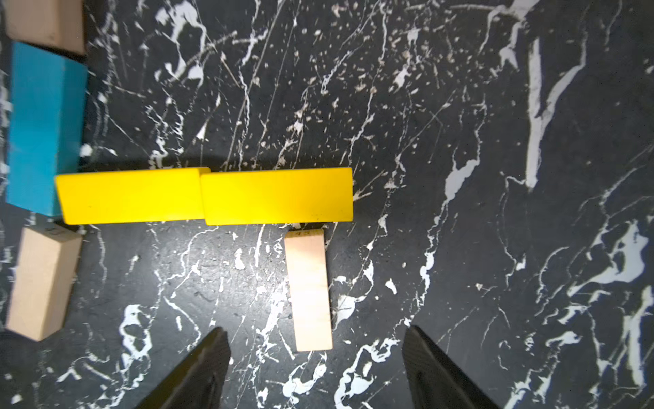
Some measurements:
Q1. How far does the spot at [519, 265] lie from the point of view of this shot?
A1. 0.156 m.

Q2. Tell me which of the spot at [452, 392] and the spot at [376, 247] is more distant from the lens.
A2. The spot at [376, 247].

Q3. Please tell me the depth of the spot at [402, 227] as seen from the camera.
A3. 0.154 m.

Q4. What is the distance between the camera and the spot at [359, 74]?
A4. 0.139 m.

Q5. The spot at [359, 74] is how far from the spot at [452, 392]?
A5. 0.145 m.

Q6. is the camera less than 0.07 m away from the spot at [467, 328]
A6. No.

